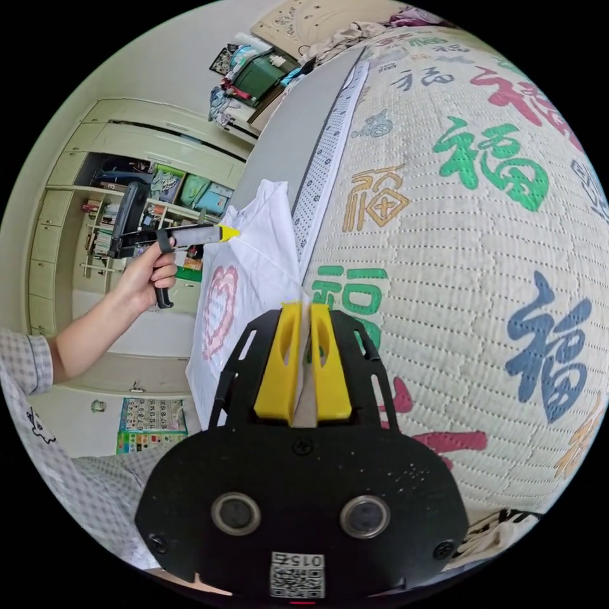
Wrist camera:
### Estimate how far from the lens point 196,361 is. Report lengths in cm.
About 70.2 cm.

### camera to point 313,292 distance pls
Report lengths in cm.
About 24.9 cm.

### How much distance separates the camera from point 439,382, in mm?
About 116 mm.

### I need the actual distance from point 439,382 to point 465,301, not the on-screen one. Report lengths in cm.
About 7.0 cm.

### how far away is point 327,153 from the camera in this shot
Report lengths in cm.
About 25.1 cm.

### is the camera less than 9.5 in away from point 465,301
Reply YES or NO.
YES.

